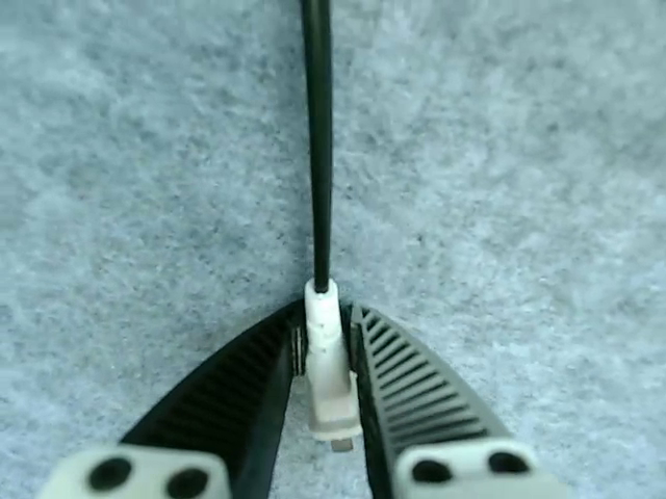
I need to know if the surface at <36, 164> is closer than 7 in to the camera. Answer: Yes.
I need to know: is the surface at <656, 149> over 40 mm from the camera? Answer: Yes.
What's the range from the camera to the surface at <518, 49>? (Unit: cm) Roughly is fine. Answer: Looks like 8 cm.
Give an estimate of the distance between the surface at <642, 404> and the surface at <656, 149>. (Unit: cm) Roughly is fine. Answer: 8 cm or so.
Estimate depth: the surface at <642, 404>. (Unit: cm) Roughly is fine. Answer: About 14 cm.
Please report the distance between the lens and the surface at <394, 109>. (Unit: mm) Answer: Roughly 90 mm from the viewpoint.
